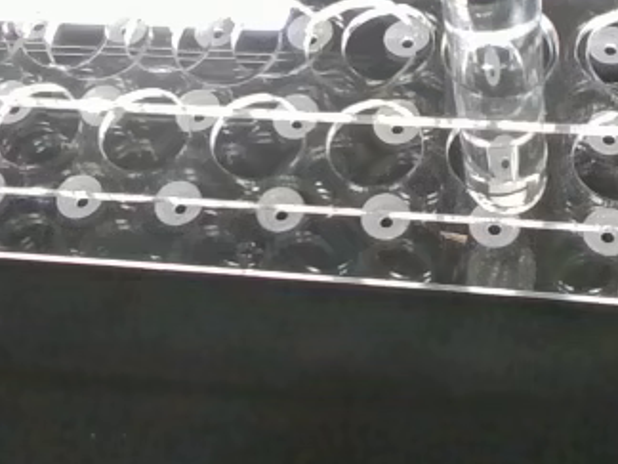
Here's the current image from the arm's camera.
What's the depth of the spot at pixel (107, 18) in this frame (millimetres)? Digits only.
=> 236
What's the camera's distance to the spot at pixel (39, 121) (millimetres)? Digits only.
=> 257
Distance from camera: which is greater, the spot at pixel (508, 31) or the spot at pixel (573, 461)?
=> spot at pixel (573, 461)
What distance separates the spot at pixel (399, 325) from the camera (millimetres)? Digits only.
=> 249
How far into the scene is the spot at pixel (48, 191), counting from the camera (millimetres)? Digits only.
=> 239
